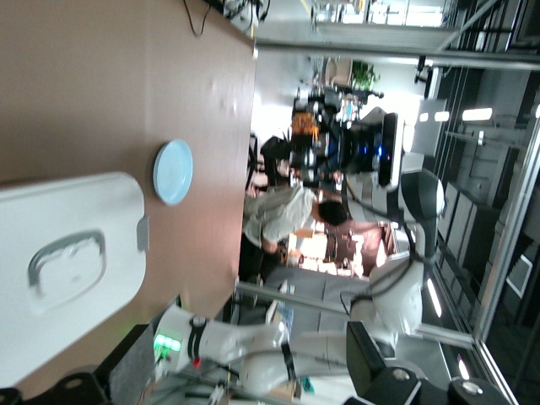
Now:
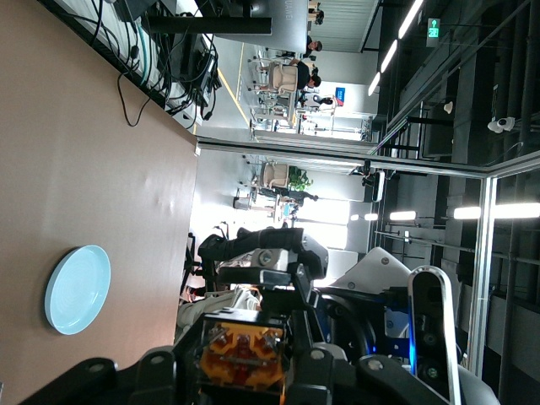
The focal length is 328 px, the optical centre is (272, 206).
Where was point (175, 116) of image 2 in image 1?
[233, 19]
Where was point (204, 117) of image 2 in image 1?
[260, 18]
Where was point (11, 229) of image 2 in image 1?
[128, 127]
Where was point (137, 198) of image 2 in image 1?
[207, 101]
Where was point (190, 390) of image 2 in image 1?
on the gripper
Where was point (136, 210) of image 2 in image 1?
[207, 112]
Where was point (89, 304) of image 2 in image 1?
[180, 184]
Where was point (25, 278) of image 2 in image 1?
[140, 162]
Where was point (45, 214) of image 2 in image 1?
[145, 116]
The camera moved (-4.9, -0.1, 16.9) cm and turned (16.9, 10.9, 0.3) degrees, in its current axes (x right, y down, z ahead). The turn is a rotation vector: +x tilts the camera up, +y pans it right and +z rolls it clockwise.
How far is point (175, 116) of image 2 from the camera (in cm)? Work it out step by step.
Same point in image 1: (233, 19)
Lens distortion: small
With the camera's turn undone = (233, 19) rotated by (-16.9, -10.9, -0.3) degrees = (175, 127)
Disparity in y = 127 − 116 = 11 px
Pixels from centre = 127 − 206 = -79 px
Depth = (focal length × move down − pixels from centre × move ahead) / disparity = (328 × (-0.1) − (-79) × 16.9) / 11 = (-32.8 − (-1335.1)) / 11 = 1302.3 / 11 = 118.4 cm
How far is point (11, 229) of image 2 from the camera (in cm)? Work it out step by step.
Same point in image 1: (128, 127)
Lens distortion: small
With the camera's turn undone = (128, 127) rotated by (-16.9, -10.9, -0.3) degrees = (51, 223)
Disparity in x = 51 − 11 = 40 px
Pixels from centre = 51 − 272 = -221 px
Depth = (focal length × move right − pixels from centre × move ahead) / disparity = (328 × (-4.9) − (-221) × 16.9) / 40 = (-1607.2 − (-3734.9)) / 40 = 2127.7 / 40 = 53.2 cm
